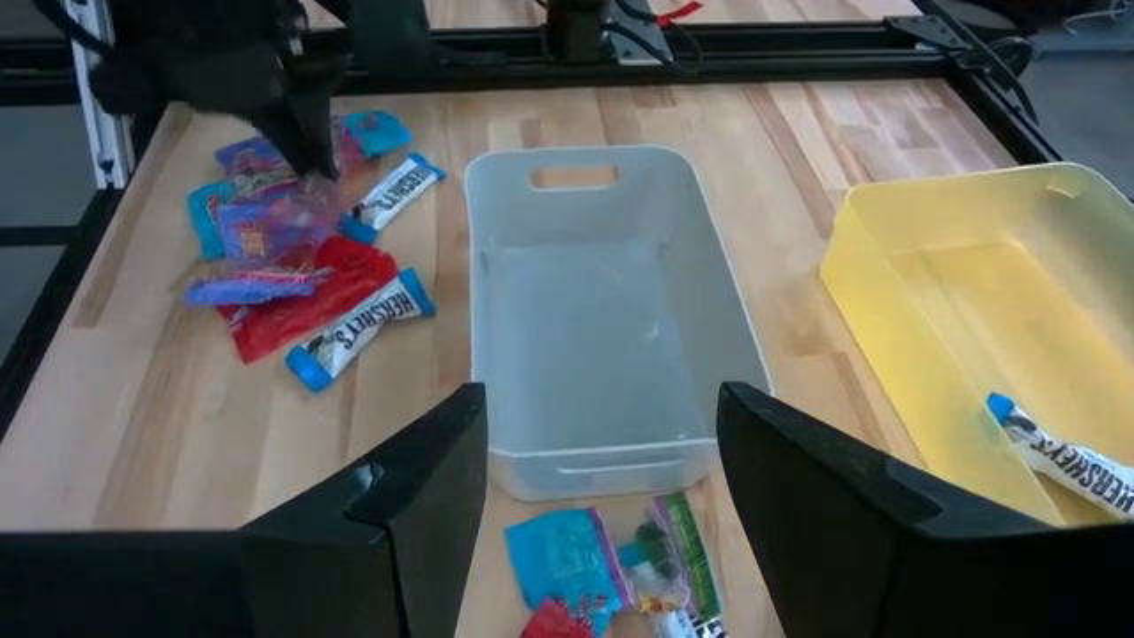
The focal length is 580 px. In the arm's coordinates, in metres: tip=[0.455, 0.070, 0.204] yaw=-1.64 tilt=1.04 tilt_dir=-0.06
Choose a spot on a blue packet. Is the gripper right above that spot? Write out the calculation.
Blue packet: at (560, 548)
Where the gripper would land: (587, 623)
Offset right in the picture ≈ -0.012 m
Offset up in the picture ≈ 0.033 m
Picture right, in the arm's axes = (cos(yaw), sin(yaw)) = (cos(-1.64), sin(-1.64)) = (-0.069, -0.998)
Picture up, in the arm's axes = (-sin(yaw), cos(yaw)) = (0.998, -0.069)
Move = offset right * picture right + offset up * picture up = -0.012 * (-0.069, -0.998) + 0.033 * (0.998, -0.069) = (0.034, 0.010) m
Goal = tip + move = (0.455, 0.070) + (0.034, 0.010) = (0.489, 0.080) m
Length of the move = sqrt(0.034^2 + 0.010^2) = 0.035 m
Lined up (within 0.02 m)? 0.035 >= 0.02, so no
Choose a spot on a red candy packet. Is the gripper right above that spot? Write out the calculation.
Red candy packet: at (270, 325)
Where the gripper would land: (587, 623)
Offset right in the picture ≈ -0.193 m
Offset up in the picture ≈ 0.161 m
Picture right, in the arm's axes = (cos(yaw), sin(yaw)) = (cos(-1.64), sin(-1.64)) = (-0.069, -0.998)
Picture up, in the arm's axes = (-sin(yaw), cos(yaw)) = (0.998, -0.069)
Move = offset right * picture right + offset up * picture up = -0.193 * (-0.069, -0.998) + 0.161 * (0.998, -0.069) = (0.174, 0.182) m
Goal = tip + move = (0.455, 0.070) + (0.174, 0.182) = (0.629, 0.252) m
Length of the move = sqrt(0.174^2 + 0.182^2) = 0.252 m
Lined up (within 0.02 m)? 0.252 >= 0.02, so no
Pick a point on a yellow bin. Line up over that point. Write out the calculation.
Yellow bin: at (978, 263)
Where the gripper would land: (587, 623)
Offset right in the picture ≈ 0.290 m
Offset up in the picture ≈ 0.237 m
Picture right, in the arm's axes = (cos(yaw), sin(yaw)) = (cos(-1.64), sin(-1.64)) = (-0.069, -0.998)
Picture up, in the arm's axes = (-sin(yaw), cos(yaw)) = (0.998, -0.069)
Move = offset right * picture right + offset up * picture up = 0.290 * (-0.069, -0.998) + 0.237 * (0.998, -0.069) = (0.217, -0.306) m
Goal = tip + move = (0.455, 0.070) + (0.217, -0.306) = (0.672, -0.236) m
Length of the move = sqrt(0.217^2 + (-0.306)^2) = 0.375 m
Already lined up (within 0.02 m)? 0.375 >= 0.02, so no
